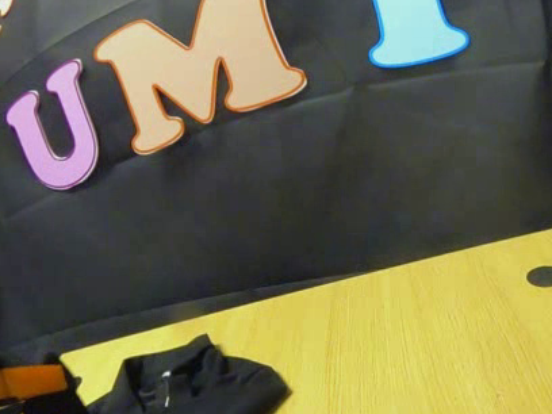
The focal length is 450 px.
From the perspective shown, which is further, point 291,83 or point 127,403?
point 291,83

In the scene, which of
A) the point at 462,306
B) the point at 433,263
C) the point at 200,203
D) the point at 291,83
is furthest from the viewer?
the point at 200,203

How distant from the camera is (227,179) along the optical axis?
84.4 cm

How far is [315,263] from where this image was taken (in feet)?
2.733

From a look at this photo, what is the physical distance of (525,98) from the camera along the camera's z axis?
2.104ft

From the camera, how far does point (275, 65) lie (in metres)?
0.765

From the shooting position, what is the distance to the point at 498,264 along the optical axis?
0.577m

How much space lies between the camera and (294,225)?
0.828m

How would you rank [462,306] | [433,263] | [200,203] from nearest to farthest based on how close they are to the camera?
1. [462,306]
2. [433,263]
3. [200,203]

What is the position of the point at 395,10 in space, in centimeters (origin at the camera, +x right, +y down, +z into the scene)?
(15.6, -38.7, 67.8)

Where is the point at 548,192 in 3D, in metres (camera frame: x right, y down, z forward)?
(0.453, -0.050, 0.665)

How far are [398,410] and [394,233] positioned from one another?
17.40 inches

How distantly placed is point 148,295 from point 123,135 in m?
0.384

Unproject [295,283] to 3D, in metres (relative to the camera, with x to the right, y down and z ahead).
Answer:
(0.038, 0.165, 0.856)

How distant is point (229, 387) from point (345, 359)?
14.7 centimetres

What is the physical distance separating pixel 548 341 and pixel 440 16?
598 millimetres

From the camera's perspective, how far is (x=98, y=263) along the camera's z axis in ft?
3.172

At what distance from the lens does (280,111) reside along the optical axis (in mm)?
786

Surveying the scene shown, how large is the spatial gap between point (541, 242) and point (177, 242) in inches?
26.69

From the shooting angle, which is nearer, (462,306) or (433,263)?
(462,306)

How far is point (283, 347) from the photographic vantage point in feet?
1.871

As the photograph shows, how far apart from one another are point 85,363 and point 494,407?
741 mm
